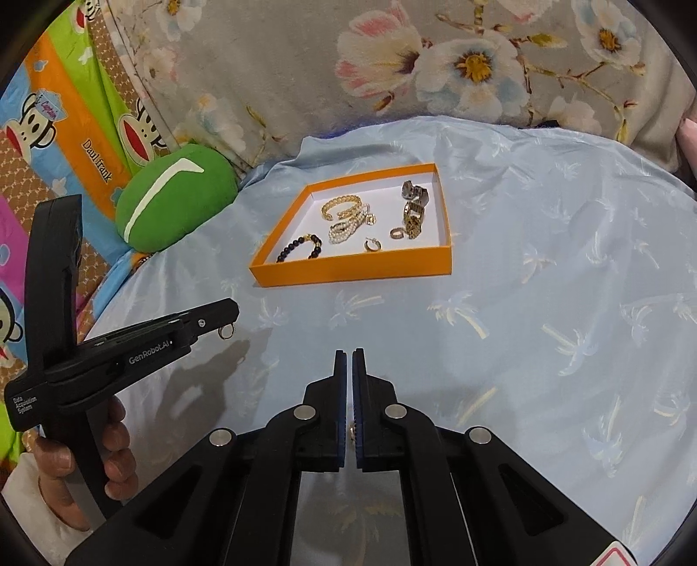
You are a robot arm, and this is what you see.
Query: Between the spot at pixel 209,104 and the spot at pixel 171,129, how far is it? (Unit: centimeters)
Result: 20.1 cm
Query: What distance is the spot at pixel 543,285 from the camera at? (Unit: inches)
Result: 7.3 in
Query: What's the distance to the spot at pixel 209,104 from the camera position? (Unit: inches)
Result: 18.3 in
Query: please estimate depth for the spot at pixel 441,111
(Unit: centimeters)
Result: 41.8 cm
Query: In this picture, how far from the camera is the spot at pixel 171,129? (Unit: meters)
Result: 0.547 m
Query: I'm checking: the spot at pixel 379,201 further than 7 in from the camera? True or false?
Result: true
